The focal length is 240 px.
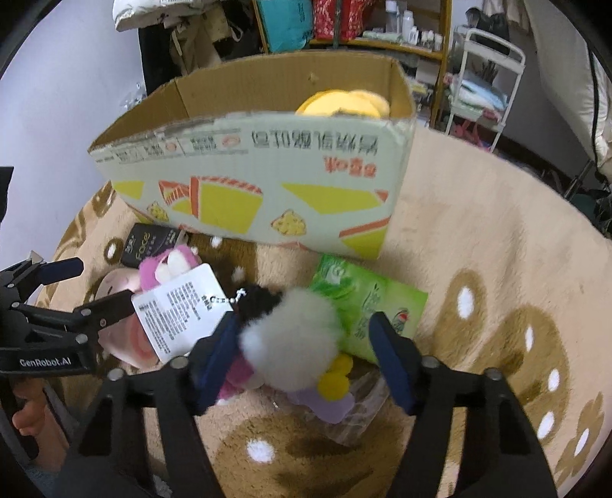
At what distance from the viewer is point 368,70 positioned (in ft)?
0.522

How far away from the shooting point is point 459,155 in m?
0.232

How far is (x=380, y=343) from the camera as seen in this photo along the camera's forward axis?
0.093 metres

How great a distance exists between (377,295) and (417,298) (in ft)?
0.084

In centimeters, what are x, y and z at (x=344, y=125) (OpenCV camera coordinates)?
(1.5, -5.1, 8.3)

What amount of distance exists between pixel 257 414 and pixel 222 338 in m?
0.090

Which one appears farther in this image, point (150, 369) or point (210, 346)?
point (150, 369)

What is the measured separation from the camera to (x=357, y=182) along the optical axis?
0.109 m

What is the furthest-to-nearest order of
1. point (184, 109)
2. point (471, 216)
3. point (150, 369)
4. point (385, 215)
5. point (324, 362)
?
1. point (184, 109)
2. point (471, 216)
3. point (150, 369)
4. point (385, 215)
5. point (324, 362)

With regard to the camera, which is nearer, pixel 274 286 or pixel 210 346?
pixel 210 346

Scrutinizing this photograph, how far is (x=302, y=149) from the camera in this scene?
0.099 meters

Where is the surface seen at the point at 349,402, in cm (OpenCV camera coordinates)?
(2.7, 9.2, 12.4)

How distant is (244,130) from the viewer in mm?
94

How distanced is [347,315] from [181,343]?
96 millimetres

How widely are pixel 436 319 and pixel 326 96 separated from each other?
207 millimetres

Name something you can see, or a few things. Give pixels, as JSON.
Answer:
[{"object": "wooden shelf", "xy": [382, 44]}]

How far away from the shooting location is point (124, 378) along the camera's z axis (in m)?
0.057

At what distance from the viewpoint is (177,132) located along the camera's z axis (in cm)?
9.8
